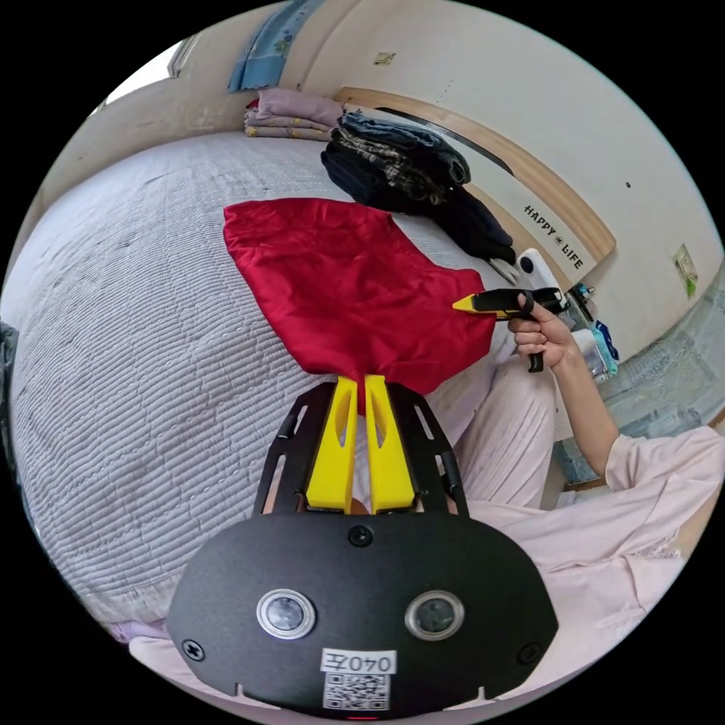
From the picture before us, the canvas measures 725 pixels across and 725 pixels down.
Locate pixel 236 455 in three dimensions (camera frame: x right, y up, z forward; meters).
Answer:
(-0.147, -0.097, 0.205)

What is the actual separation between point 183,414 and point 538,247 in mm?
1529

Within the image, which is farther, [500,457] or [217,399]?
[500,457]

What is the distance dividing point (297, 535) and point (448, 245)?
36.14 inches

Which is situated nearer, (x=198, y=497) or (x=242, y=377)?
(x=198, y=497)

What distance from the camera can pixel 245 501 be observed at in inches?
7.36

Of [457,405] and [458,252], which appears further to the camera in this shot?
[458,252]

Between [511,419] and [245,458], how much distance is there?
0.488 m

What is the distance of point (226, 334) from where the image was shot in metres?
0.251

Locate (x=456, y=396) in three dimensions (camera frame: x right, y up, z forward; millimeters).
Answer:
(174, -51, 379)

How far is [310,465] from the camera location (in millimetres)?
71

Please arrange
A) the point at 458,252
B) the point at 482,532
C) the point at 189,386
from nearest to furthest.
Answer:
the point at 482,532 < the point at 189,386 < the point at 458,252

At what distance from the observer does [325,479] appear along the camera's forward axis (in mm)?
67

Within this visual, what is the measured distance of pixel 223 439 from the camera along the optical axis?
20.7cm

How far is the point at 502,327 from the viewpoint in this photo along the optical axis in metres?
0.580

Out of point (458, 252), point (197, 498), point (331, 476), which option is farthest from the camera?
point (458, 252)

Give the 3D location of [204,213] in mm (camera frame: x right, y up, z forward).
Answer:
(-398, 388, 347)

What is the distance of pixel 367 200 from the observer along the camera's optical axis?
0.588 meters

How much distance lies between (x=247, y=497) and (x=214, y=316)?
0.243m

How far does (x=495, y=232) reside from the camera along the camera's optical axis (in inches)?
26.75

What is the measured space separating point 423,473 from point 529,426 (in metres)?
0.445

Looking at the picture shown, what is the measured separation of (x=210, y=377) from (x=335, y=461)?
234 mm

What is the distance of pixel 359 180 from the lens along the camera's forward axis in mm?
568
